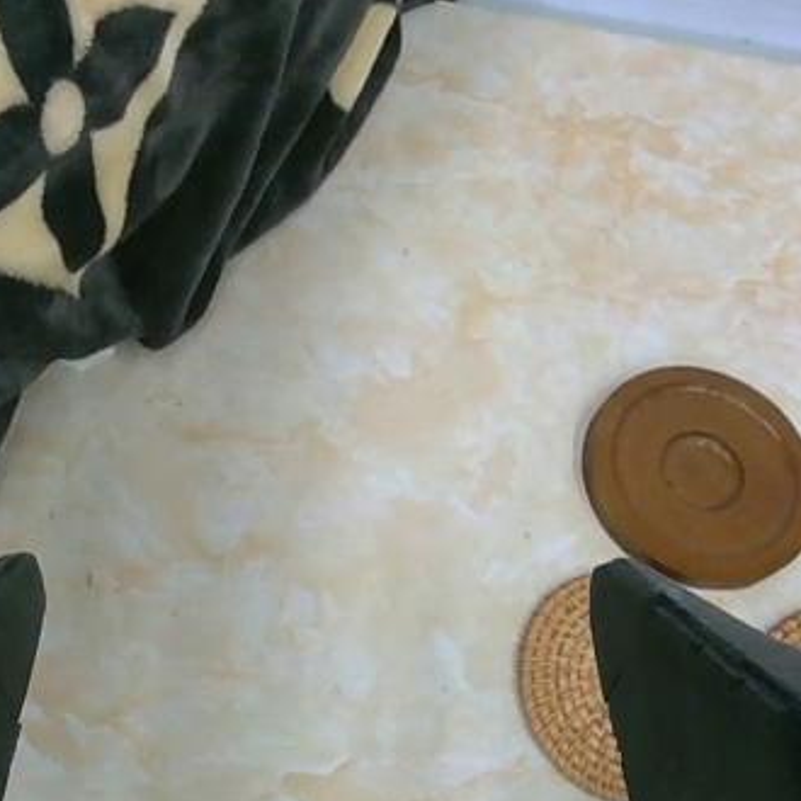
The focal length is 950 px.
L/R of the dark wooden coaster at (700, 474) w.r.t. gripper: Right.
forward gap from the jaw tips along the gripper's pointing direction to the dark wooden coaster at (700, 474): 0.200 m.
